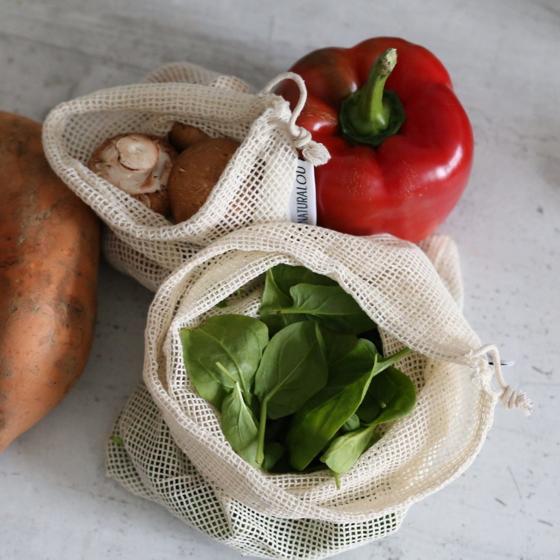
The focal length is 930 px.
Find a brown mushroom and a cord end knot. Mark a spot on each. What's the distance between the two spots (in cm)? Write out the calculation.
Brown mushroom: at (136, 166), depth ≈ 42.4 cm
Cord end knot: at (506, 389), depth ≈ 39.7 cm
Difference in the image plane ≈ 19.0 cm
Depth difference = 42.4 − 39.7 = 2.7 cm
Distance = √(difference in the image plane² + depth difference²) = √(19.0² + 2.7²) = 19.2 cm
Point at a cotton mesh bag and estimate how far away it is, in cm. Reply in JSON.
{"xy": [155, 116], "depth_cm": 45.0}
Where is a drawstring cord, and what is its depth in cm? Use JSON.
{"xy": [295, 130], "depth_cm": 40.5}
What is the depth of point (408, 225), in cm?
44.2
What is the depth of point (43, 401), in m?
0.428
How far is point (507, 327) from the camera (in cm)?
48.0
